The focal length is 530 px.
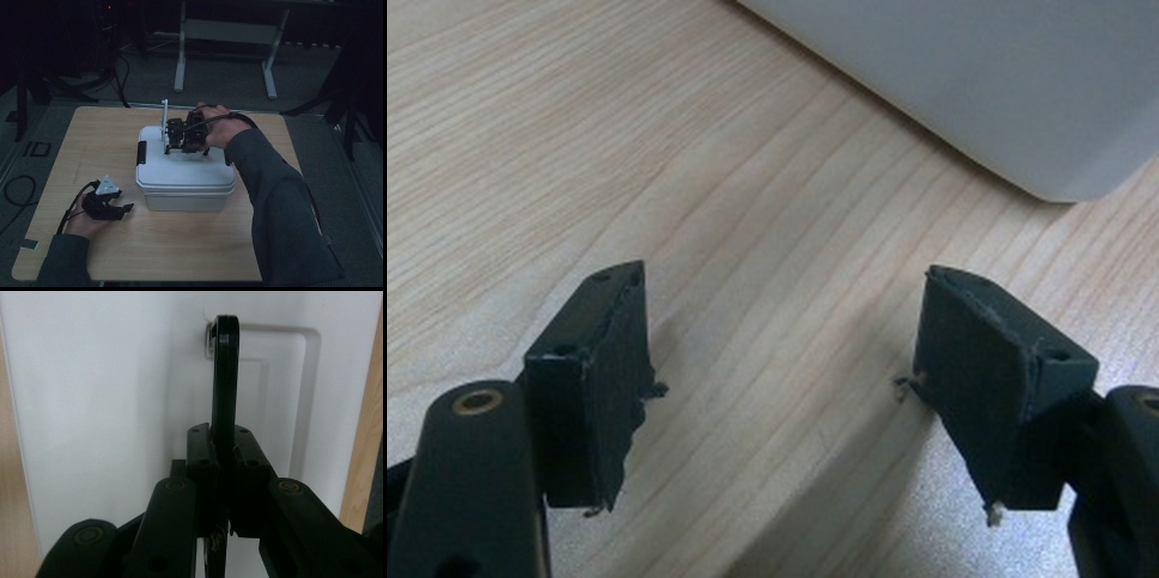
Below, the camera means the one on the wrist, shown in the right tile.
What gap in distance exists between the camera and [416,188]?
120mm

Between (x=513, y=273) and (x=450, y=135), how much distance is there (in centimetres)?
4.6

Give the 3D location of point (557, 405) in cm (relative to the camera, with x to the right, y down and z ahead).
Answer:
(-2.7, 1.5, 6.4)

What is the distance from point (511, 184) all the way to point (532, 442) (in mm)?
84

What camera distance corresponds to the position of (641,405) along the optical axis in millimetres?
91

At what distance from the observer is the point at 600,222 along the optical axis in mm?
119

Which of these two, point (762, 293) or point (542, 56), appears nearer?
point (762, 293)

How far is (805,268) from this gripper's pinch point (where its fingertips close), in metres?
0.014

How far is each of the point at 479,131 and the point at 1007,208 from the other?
133 millimetres

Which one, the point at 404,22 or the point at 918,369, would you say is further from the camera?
the point at 404,22

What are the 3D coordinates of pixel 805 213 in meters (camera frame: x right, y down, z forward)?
(0.007, -0.018, 0.125)

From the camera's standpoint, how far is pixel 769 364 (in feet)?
0.353

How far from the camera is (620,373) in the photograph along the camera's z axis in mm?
76

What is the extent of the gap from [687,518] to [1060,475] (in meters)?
0.060

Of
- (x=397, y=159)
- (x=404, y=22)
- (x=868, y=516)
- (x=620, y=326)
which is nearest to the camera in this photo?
(x=620, y=326)

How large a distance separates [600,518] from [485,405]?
0.040 meters

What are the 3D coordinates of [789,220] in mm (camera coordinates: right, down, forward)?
(3, -16, 123)

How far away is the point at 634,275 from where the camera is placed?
8.6 centimetres

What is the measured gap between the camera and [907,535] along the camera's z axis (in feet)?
0.313

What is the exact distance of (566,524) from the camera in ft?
0.299

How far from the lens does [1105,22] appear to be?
89 millimetres

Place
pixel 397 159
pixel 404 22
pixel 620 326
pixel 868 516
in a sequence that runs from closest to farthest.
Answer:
pixel 620 326
pixel 868 516
pixel 397 159
pixel 404 22

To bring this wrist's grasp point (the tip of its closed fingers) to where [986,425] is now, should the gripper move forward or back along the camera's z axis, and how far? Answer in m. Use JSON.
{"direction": "back", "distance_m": 0.037}

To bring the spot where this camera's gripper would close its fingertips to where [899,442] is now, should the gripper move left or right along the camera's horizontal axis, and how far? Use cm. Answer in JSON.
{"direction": "right", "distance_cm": 2.3}

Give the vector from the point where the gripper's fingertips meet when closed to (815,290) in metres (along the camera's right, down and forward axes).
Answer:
(0.007, -0.007, 0.002)

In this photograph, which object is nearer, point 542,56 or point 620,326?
point 620,326

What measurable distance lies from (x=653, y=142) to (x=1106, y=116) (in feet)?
0.316
